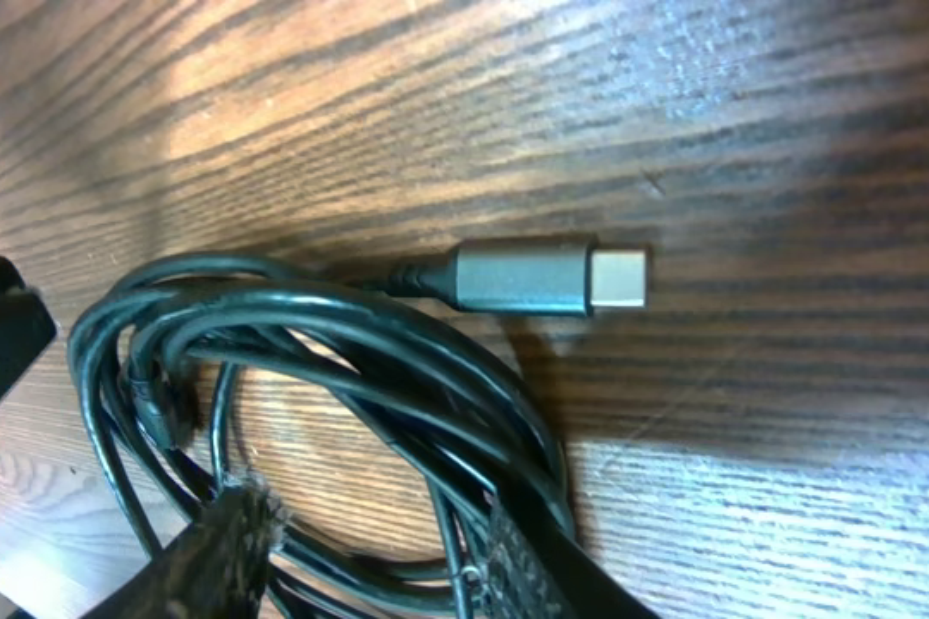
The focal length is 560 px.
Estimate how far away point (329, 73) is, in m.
0.094
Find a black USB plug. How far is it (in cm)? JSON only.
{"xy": [553, 275], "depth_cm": 8.3}
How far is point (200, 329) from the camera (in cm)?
11.0
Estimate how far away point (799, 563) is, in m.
0.087
